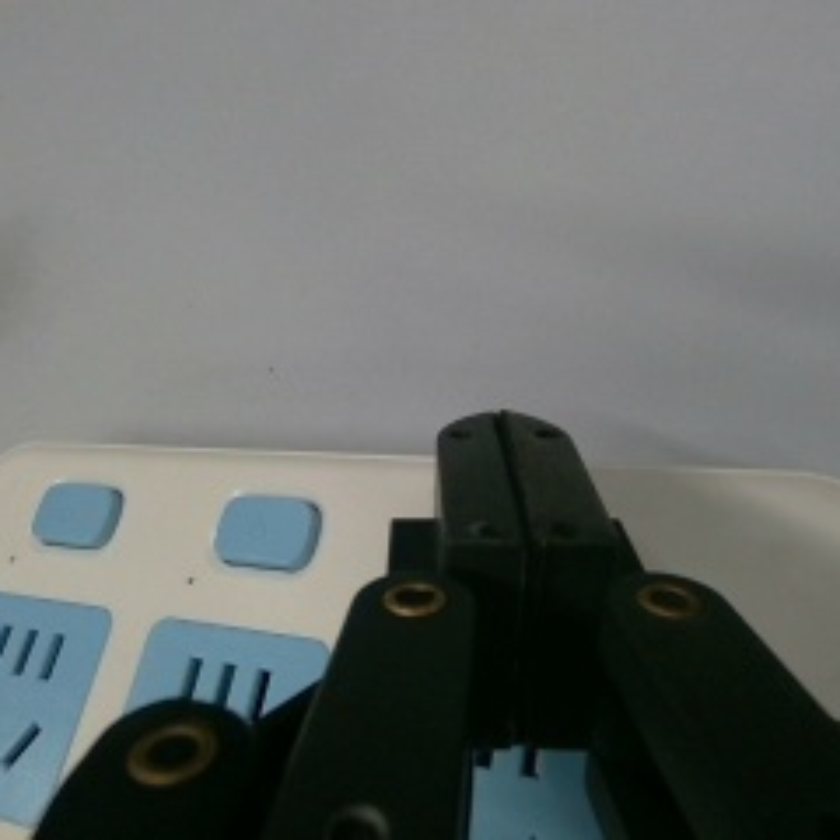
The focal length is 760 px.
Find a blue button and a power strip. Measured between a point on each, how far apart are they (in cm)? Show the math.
Blue button: pixel (267, 523), depth ≈ 12.5 cm
Power strip: pixel (155, 572), depth ≈ 13.0 cm
Gap across the image ≈ 2.2 cm
Depth gap = 13.0 - 12.5 = 0.5 cm
Straight-line distance = sqrt(gap across the image^2 + depth gap^2) = sqrt(2.2^2 + 0.5^2) = 2.3 cm
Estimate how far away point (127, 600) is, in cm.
12.9
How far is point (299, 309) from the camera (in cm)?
18.5
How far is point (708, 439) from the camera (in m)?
0.136
